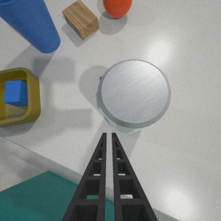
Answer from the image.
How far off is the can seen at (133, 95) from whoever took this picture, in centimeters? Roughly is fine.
About 12 centimeters.
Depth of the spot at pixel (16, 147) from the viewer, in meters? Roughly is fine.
About 1.01 meters.
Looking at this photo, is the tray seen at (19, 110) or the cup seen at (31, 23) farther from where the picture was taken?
The tray.
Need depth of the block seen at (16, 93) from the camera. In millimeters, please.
About 224 millimeters.
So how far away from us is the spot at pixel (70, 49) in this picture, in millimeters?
About 274 millimeters.
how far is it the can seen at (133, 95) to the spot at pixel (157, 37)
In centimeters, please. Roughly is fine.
About 21 centimeters.
